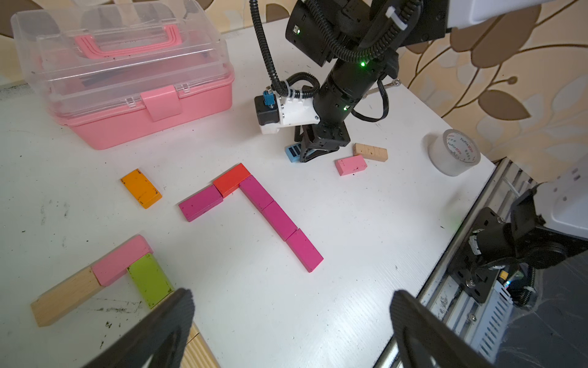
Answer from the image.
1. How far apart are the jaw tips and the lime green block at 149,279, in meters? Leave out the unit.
0.258
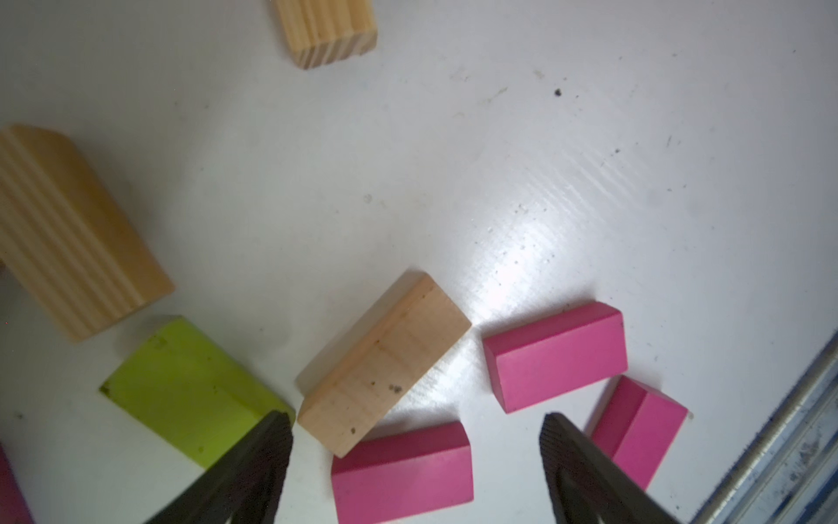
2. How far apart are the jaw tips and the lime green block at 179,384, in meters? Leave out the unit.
0.086
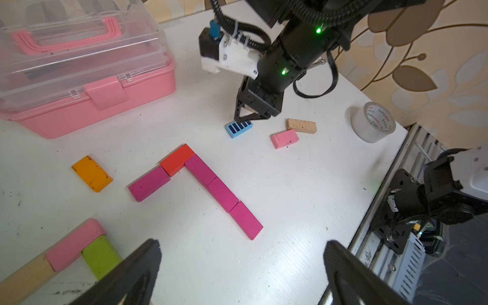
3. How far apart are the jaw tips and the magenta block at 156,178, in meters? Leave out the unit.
0.252
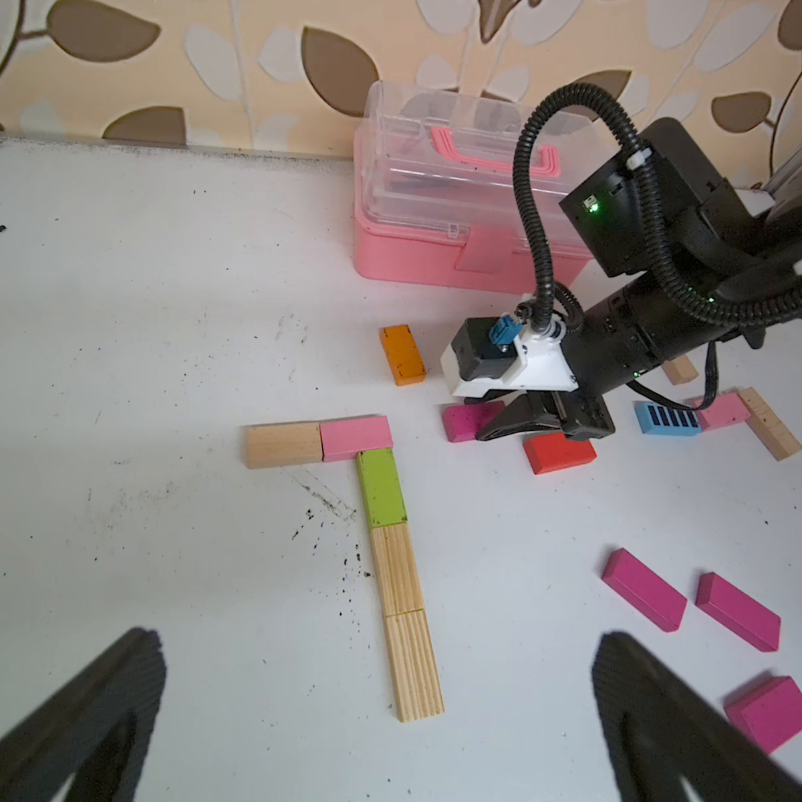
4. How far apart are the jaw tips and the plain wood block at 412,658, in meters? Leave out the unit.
0.238
